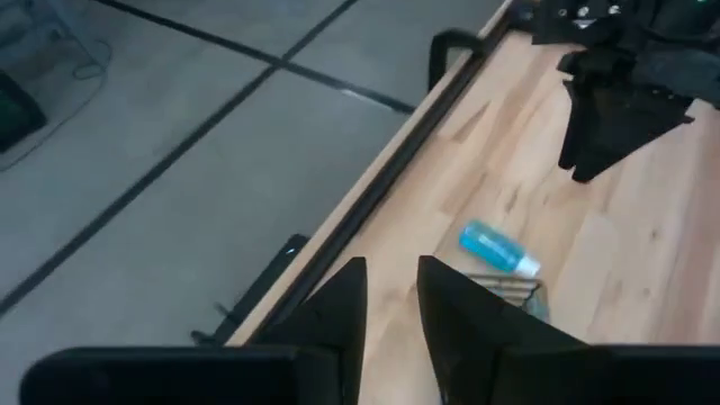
The left/right gap between the gripper fingers and the white cap measures 17.6 centimeters right.
